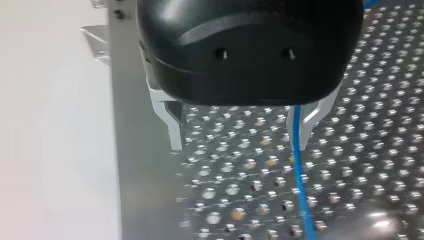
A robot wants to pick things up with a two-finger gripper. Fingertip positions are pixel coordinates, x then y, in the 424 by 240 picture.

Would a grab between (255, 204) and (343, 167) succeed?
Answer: No

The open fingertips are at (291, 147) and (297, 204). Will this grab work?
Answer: Yes

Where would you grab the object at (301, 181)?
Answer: [[297, 139], [305, 239]]

